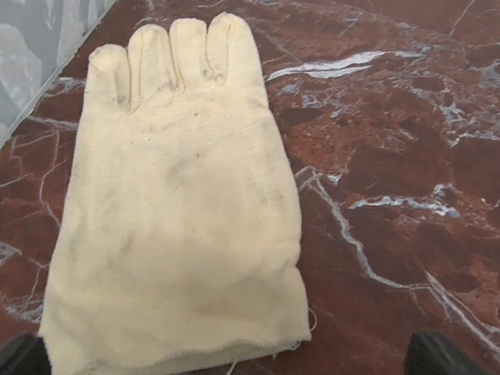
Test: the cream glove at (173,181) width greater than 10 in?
Nope
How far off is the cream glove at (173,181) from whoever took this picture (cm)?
About 23.1 cm
